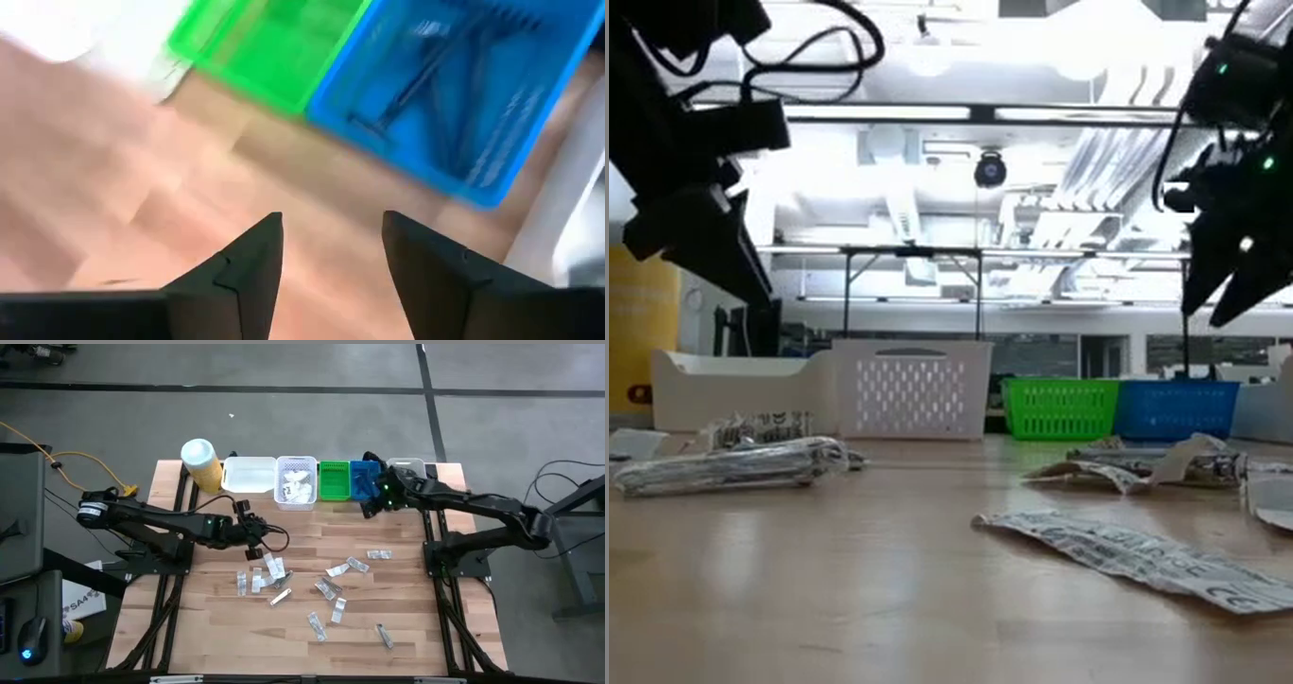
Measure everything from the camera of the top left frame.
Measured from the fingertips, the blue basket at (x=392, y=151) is 83 mm away.
